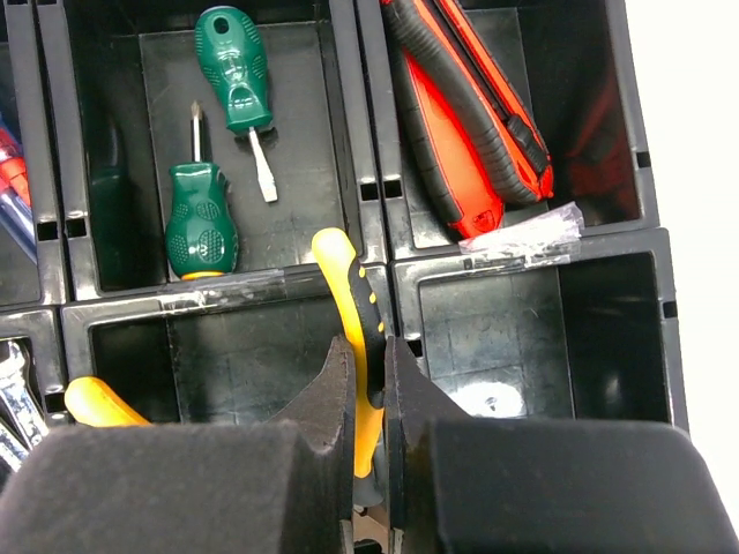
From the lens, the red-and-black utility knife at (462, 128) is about twenty-three centimetres away.
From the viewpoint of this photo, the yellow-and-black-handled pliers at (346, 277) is thirteen centimetres away.
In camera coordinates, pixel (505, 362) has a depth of twenty-six centimetres.
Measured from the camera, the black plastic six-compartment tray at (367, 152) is eighteen centimetres away.
